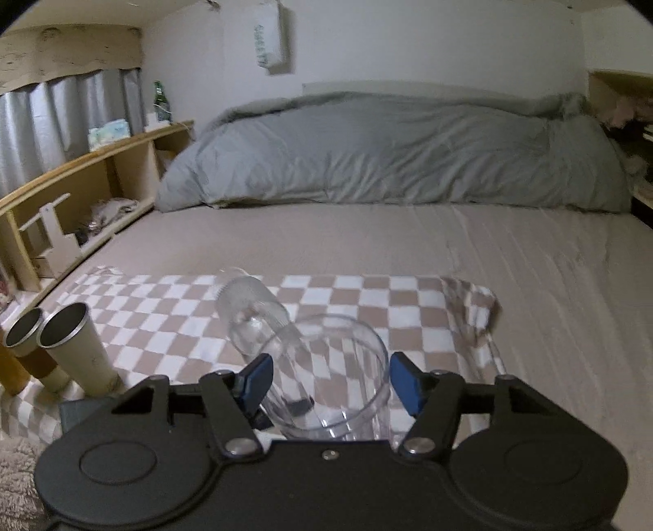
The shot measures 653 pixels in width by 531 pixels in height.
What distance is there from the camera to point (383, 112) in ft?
3.286

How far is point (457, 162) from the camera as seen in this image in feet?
2.935

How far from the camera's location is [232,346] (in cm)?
35.4

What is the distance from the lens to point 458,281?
487 mm

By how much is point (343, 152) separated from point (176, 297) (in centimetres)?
71.3

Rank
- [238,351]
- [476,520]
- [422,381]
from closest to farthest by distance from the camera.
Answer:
[476,520] < [422,381] < [238,351]

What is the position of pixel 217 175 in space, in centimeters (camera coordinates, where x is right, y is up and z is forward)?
(-40.4, 37.1, 95.3)

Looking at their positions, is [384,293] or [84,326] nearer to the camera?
[84,326]

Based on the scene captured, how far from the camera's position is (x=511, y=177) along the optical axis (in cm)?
84.7

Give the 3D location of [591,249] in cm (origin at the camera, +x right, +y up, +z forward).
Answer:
(70.0, 9.2, 60.2)

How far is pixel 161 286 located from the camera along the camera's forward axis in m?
0.473

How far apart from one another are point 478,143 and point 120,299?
3.665ft

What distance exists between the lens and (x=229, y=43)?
1.000 metres

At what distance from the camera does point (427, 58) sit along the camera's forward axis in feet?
3.202

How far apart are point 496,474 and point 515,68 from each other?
1521mm

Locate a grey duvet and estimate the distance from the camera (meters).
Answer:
(388, 151), 0.918 meters

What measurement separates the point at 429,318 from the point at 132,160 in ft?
4.241

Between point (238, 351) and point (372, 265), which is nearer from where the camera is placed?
point (238, 351)
